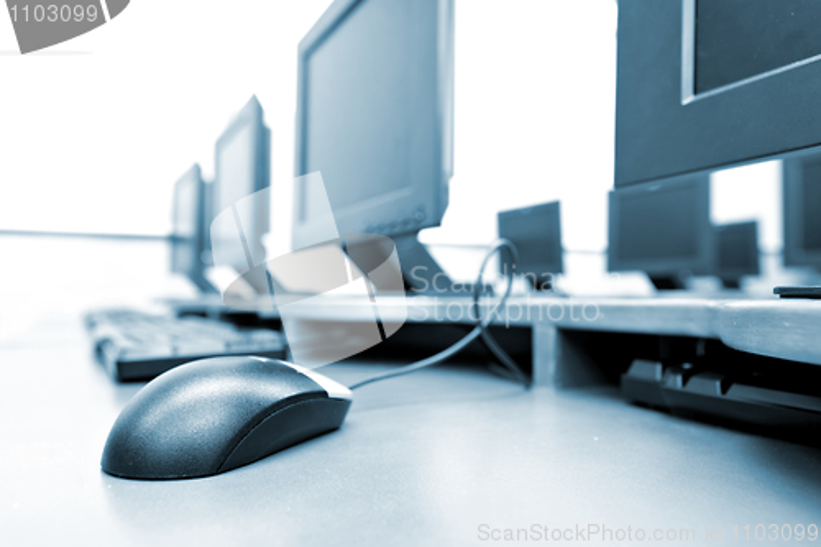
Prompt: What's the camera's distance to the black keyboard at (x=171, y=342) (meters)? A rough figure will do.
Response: Roughly 0.57 m.

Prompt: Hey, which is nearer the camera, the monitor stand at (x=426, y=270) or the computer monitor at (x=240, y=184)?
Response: The monitor stand, by the look of it.

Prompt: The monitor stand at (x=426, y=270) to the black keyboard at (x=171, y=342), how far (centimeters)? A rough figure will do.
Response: Straight line: 28 cm.

